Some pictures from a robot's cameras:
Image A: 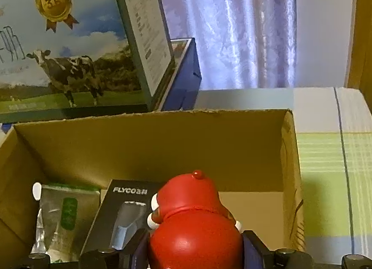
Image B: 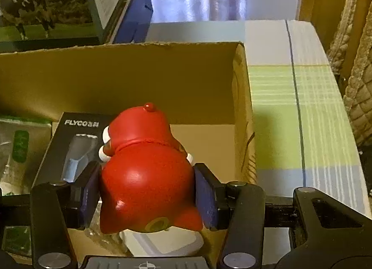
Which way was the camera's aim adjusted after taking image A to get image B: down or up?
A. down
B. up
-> A.
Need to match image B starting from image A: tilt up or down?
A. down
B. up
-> A.
